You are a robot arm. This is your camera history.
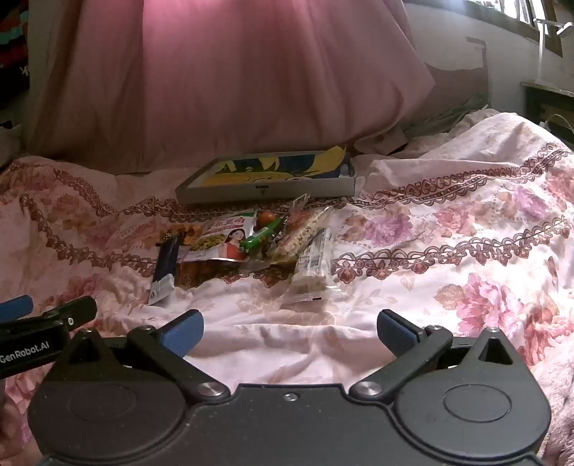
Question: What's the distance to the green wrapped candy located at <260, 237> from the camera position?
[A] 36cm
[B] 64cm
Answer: A

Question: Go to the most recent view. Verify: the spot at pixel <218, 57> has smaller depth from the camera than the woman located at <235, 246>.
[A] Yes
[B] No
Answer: B

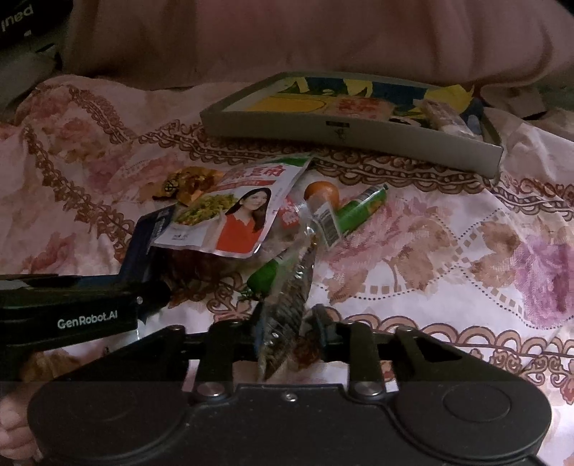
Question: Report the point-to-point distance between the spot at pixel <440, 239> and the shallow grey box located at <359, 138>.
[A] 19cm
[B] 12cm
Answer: B

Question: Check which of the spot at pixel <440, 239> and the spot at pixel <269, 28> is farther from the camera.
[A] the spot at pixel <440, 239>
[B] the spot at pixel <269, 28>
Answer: B

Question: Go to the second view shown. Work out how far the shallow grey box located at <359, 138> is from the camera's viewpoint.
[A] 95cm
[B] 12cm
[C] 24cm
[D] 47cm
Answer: C

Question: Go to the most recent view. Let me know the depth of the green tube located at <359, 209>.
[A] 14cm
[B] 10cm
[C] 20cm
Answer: C

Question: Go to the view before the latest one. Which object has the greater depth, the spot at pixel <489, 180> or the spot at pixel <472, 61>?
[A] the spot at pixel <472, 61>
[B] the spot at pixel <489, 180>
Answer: A

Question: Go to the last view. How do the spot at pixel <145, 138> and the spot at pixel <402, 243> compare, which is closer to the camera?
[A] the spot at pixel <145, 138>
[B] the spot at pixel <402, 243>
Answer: B

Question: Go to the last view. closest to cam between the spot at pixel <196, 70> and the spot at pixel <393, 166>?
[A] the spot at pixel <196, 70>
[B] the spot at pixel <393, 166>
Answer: B

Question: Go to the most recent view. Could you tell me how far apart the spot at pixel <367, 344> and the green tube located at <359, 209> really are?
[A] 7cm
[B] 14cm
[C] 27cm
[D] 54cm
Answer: B

